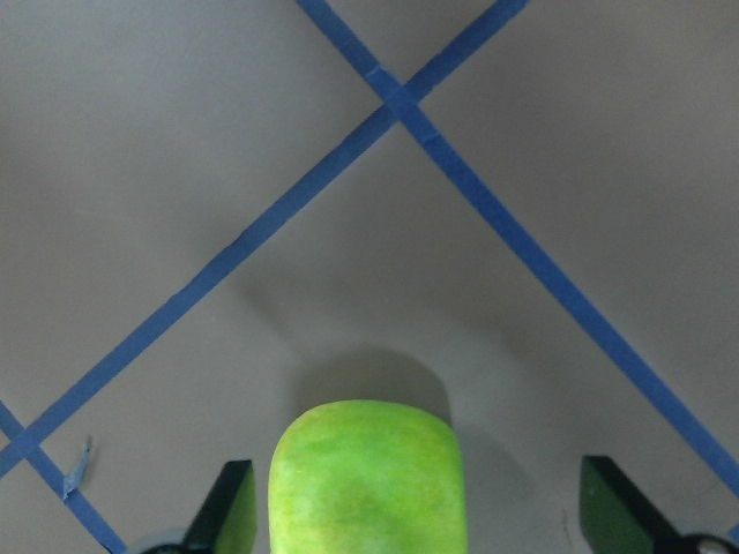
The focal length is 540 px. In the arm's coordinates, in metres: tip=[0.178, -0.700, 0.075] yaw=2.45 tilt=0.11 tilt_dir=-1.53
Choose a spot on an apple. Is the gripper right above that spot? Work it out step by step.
Apple: pixel (367, 481)
Going straight down, the gripper lands at: (415, 421)
Error right in the picture ≈ -0.017 m
Error up in the picture ≈ -0.018 m
Picture right, in the arm's axes = (cos(yaw), sin(yaw)) = (cos(2.45), sin(2.45)) = (-0.770, 0.638)
Picture up, in the arm's axes = (-sin(yaw), cos(yaw)) = (-0.638, -0.770)
Move = error right · picture right + error up · picture up = -0.017 · (-0.770, 0.638) + (-0.018) · (-0.638, -0.770) = (0.025, 0.003) m
New position = tip + move = (0.178, -0.700) + (0.025, 0.003) = (0.203, -0.697) m
Distance to move = √(0.025² + 0.003²) = 0.025 m
Lined up (within 0.02 m)? 0.025 ≥ 0.02, so no
